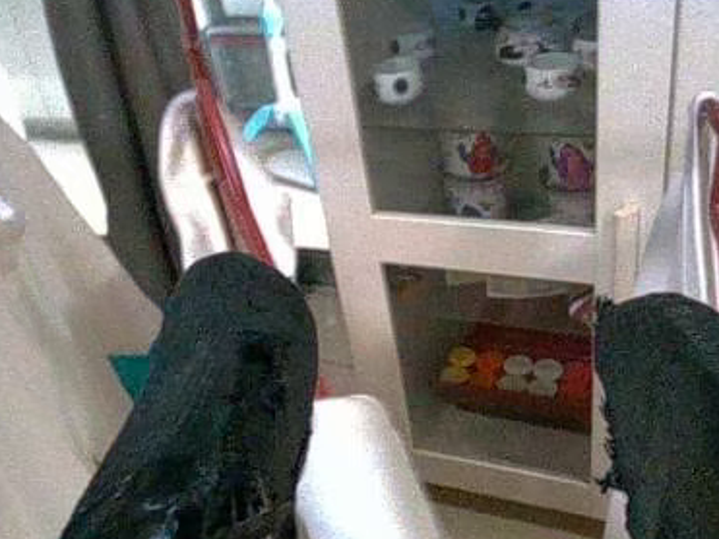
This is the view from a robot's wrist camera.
Prompt: Compute the depth of the point at (487,148) in camera coordinates. (in mm)
Response: about 912 millimetres

Prompt: The point at (119,6): less than 470 millimetres from camera? Reply YES or NO.
Response: NO

Prompt: Is the point at (80,12) nearer to the camera than the point at (121,320), or the other way round?
Response: the point at (121,320)

Prompt: I want to know how far the point at (138,30) is from the camera. (in mm)
Response: about 1147 millimetres

Prompt: what depth is the point at (311,43) at
(in mm)
Response: about 763 millimetres

Prompt: The point at (580,274) — depth (mm)?
Response: about 795 millimetres

